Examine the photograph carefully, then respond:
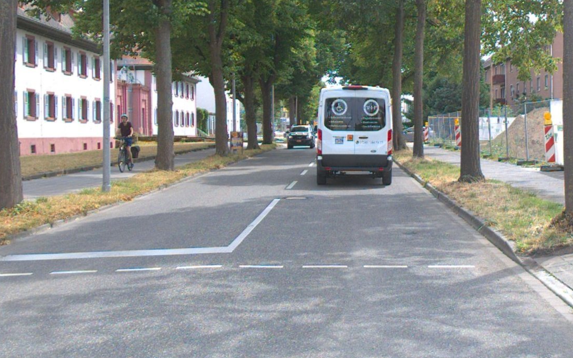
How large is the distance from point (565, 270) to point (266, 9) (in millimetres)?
35082

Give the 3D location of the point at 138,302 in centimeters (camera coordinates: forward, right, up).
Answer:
(784, -132, -106)

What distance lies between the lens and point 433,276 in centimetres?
877

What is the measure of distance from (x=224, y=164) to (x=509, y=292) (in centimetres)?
2705

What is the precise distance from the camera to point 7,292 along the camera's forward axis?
894 centimetres

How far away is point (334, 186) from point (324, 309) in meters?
15.0

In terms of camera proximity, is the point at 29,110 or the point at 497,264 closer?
the point at 497,264

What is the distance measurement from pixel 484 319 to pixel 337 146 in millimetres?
14368

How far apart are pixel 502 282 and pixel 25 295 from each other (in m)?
4.67

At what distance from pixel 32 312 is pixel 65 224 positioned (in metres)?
7.71

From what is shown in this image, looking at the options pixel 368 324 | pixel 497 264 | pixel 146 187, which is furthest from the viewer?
pixel 146 187

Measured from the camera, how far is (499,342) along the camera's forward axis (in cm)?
612

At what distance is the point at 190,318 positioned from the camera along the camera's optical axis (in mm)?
7022

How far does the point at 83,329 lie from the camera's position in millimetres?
6883

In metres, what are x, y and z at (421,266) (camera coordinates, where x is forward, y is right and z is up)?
(9.43, 1.52, -0.94)

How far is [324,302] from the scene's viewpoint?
7580mm

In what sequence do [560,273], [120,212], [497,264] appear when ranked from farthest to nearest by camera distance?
1. [120,212]
2. [497,264]
3. [560,273]

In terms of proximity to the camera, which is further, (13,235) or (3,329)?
(13,235)

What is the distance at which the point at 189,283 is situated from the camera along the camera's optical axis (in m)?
8.62

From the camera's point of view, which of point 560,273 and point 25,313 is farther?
point 560,273

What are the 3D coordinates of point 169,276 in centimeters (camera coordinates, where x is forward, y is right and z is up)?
(922, -123, -99)

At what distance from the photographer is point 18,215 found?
48.0ft

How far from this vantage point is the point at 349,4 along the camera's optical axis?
41.0 meters
